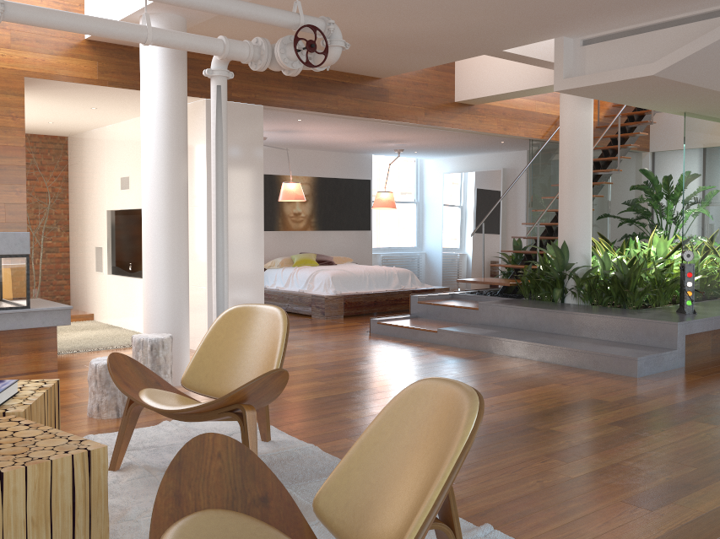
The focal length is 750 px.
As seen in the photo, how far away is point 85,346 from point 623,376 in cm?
470

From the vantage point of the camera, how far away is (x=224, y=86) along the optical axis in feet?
15.8

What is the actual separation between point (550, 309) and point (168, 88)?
396 centimetres

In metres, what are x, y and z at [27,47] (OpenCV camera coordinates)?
(-2.51, -1.68, 5.60)

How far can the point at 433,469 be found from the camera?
5.81ft

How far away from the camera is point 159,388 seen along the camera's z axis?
3.59 meters

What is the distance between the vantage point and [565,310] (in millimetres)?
6862

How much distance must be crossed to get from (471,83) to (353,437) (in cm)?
544

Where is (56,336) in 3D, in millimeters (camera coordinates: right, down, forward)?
(-2379, 522, 5840)

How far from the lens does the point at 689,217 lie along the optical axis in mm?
7486

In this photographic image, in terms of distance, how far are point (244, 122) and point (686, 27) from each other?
3737 millimetres

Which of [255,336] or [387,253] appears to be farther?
[387,253]

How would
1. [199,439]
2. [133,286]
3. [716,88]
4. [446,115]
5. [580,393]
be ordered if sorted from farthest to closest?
[446,115]
[133,286]
[716,88]
[580,393]
[199,439]

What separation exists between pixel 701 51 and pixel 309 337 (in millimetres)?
4394

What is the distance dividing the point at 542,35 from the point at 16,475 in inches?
214

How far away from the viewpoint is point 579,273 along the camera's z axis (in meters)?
7.51

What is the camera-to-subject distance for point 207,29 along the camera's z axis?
5.90 meters

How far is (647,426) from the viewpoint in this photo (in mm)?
4300

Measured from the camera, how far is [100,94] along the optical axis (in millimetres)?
6341

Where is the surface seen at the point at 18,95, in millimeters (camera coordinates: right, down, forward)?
(-2569, -1307, 5576)

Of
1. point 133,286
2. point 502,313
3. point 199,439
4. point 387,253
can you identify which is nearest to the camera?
point 199,439

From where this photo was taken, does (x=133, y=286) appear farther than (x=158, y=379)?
Yes

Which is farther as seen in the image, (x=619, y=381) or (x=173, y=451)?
(x=619, y=381)
